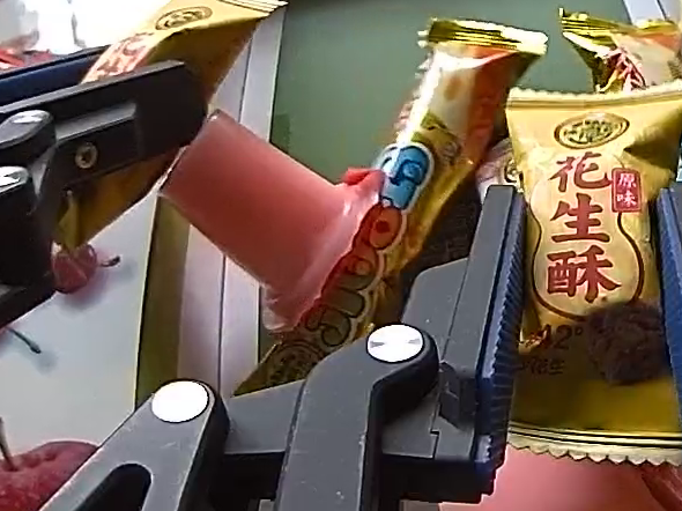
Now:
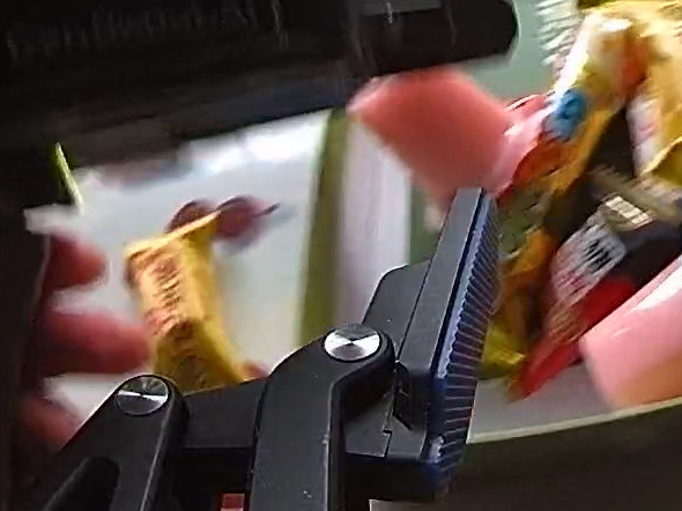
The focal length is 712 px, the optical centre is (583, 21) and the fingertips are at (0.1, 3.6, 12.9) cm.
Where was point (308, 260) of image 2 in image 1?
[141, 328]
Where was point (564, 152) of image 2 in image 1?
[397, 224]
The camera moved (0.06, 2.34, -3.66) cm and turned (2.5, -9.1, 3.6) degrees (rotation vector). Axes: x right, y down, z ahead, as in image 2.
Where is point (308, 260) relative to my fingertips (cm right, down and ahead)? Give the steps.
Same point in image 1: (141, 328)
Lens distortion: too large to triangulate
Estimated depth ~ 16.5 cm
Right of the camera ~ -7.0 cm
Down from the camera ~ 6.1 cm
From the fingertips = (right, down, depth) - fingertips = (-7.0, 6.1, 16.5) - (0.1, 3.6, 12.9) = (-7.1, 2.5, 3.6) cm
Is that point where the fingertips would close? no
